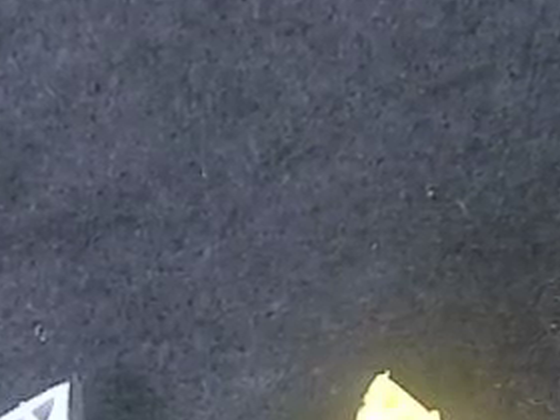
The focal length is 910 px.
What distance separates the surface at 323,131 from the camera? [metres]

Approximately 0.139 metres

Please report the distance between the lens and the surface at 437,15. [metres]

Approximately 0.143 metres

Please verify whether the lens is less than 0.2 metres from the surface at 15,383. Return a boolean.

True

